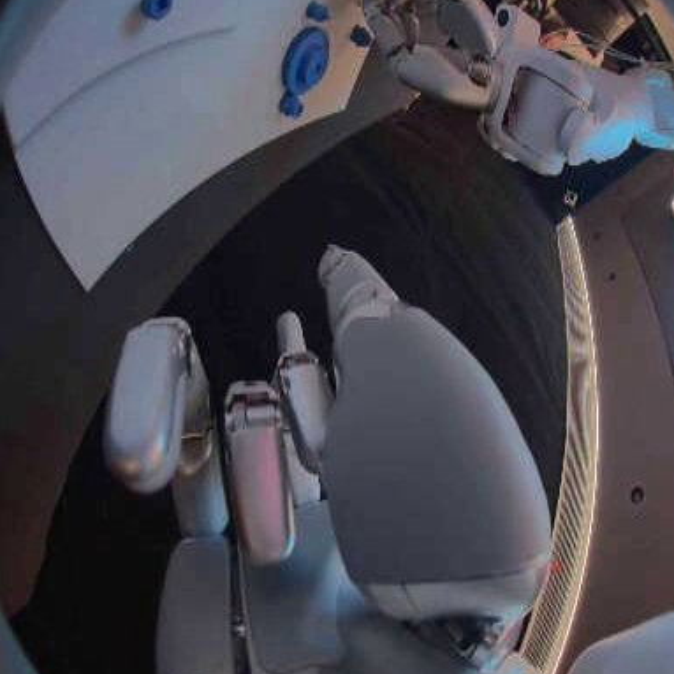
Operator: am i right that the spot at <203, 131> is further from camera than the spot at <301, 131>
Answer yes or no.
Robot: no
Operator: Depth to the spot at <287, 104>, please.
Robot: Roughly 204 millimetres from the viewpoint.
Operator: Could you estimate how far the spot at <293, 157> is from the camera?
Robot: I'd say 325 millimetres.
Operator: distance from camera to the spot at <277, 109>?
Robot: About 211 millimetres from the camera.
Operator: Work out how far the spot at <168, 250> is from the spot at <301, 131>.
Robot: They're about 219 millimetres apart.
Operator: How far into the scene is the spot at <245, 159>, counting from the camera?
Robot: Roughly 236 millimetres from the viewpoint.
Operator: what is distance of the spot at <168, 250> to the camera
Robot: Estimated at 207 millimetres.
